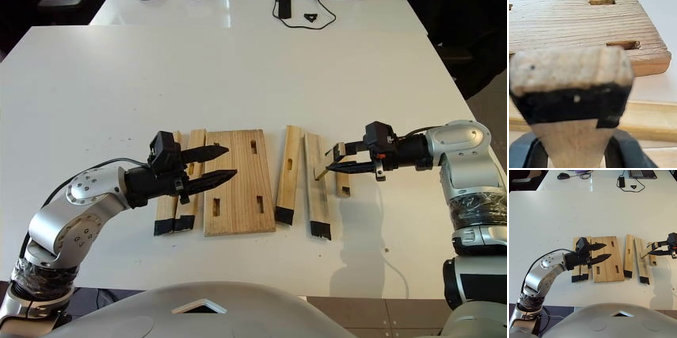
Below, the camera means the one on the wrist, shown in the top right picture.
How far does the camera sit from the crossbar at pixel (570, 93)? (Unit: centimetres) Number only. 5.4
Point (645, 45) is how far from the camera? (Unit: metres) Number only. 0.185
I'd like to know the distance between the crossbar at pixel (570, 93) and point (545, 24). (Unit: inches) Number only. 6.2
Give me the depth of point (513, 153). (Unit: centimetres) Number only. 6.6
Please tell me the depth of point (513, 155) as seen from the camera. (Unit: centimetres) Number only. 6.5
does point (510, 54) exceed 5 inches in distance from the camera yes
